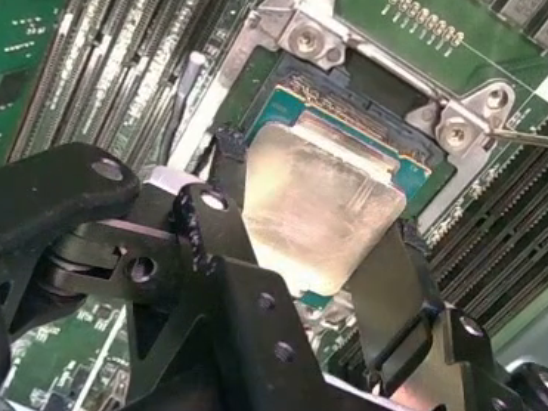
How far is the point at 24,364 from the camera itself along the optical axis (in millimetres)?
213

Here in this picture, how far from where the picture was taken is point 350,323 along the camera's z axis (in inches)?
7.63

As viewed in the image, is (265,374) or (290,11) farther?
(290,11)

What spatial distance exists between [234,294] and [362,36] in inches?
3.50

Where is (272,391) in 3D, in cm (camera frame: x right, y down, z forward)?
(0.0, 2.2, 6.9)

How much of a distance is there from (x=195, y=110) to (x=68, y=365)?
113mm

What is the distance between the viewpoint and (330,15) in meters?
0.145

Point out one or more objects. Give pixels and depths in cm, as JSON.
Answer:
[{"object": "cpu", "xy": [310, 223], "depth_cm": 15.0}]

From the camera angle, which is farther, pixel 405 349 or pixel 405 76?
pixel 405 76

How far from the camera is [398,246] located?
14.4 cm

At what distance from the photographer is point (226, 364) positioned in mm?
76

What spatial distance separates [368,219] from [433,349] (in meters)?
0.044

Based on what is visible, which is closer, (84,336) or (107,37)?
(107,37)

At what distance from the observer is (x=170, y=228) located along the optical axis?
0.359ft

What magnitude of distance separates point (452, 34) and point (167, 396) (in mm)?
116

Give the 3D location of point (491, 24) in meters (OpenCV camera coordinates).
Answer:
(0.053, -0.044, 0.146)

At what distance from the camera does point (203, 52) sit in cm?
15.2

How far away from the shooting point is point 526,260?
7.00 inches
